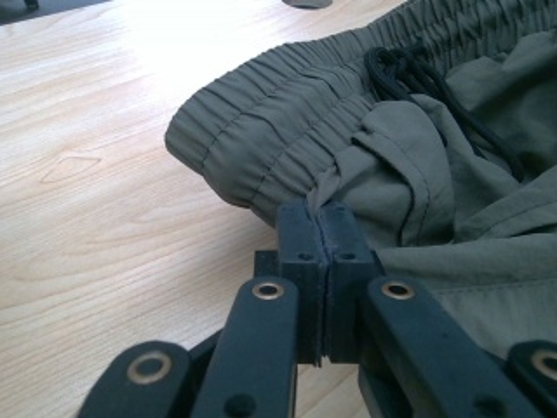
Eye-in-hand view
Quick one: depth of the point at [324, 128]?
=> Approximately 15.6 cm.
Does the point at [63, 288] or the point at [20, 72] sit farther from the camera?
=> That would be the point at [20, 72].
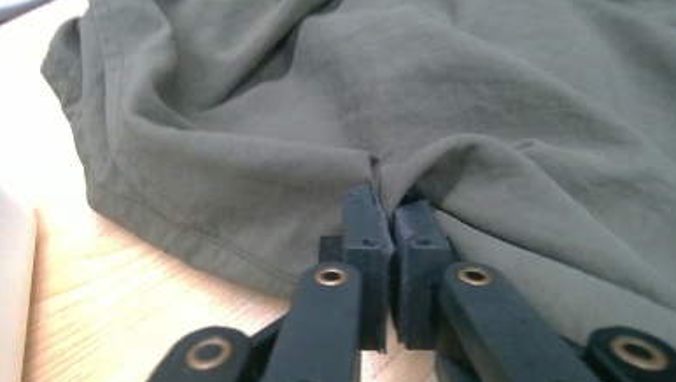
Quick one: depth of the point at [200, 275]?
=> Approximately 14.4 cm.
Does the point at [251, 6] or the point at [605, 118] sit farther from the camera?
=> That would be the point at [251, 6].
